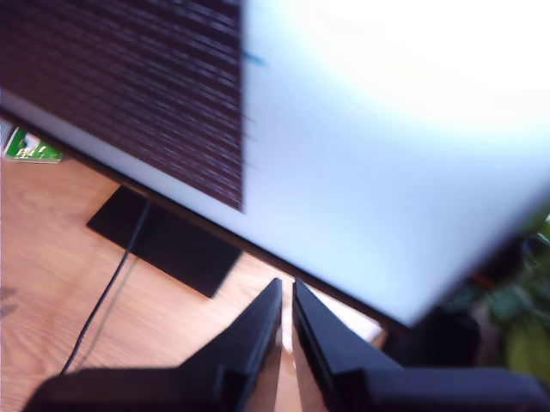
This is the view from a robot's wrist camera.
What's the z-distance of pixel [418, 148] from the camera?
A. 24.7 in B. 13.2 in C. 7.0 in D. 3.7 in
C
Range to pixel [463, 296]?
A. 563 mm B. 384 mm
B
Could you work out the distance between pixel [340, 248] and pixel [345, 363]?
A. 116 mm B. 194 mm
B
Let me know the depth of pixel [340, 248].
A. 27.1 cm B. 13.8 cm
A
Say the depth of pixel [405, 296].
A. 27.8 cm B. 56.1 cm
A
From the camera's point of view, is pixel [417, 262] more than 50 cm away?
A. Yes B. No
B
